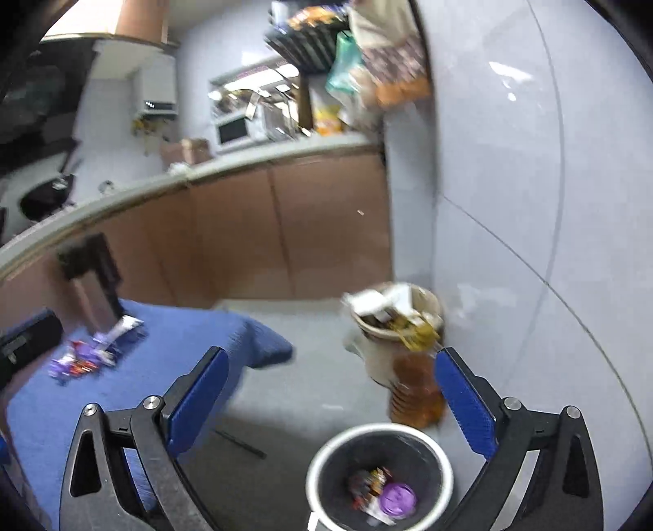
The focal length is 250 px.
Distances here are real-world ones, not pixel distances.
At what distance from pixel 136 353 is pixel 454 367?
0.54m

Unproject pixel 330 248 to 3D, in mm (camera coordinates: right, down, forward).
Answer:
(-5, -124, 1059)

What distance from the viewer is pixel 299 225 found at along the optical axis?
1.03 m

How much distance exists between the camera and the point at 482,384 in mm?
75

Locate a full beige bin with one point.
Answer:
(398, 327)

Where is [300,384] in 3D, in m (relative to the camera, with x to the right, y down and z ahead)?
(-0.114, 0.393, 0.865)

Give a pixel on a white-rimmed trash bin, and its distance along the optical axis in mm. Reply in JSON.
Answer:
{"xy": [443, 458], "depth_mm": 328}

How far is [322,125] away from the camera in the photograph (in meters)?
1.23

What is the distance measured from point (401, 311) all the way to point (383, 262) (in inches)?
12.67

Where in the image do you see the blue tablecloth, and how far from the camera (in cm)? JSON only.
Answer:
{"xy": [176, 339], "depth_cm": 41.1}

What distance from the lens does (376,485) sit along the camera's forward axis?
424 millimetres

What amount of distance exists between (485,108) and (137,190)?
1083 millimetres

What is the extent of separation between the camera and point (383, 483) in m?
0.42

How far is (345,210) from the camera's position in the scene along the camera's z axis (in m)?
0.97

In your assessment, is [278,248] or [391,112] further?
[278,248]

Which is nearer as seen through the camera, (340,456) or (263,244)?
(340,456)

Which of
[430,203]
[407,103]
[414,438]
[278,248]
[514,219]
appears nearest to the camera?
[514,219]

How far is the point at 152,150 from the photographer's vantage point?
4.085 ft

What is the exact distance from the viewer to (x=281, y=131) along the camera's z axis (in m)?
1.28

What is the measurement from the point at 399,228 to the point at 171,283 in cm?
95.7

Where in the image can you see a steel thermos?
[92,282]

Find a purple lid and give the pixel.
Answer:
(398, 499)

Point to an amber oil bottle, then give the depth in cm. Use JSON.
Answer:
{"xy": [416, 392], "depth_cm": 55.5}
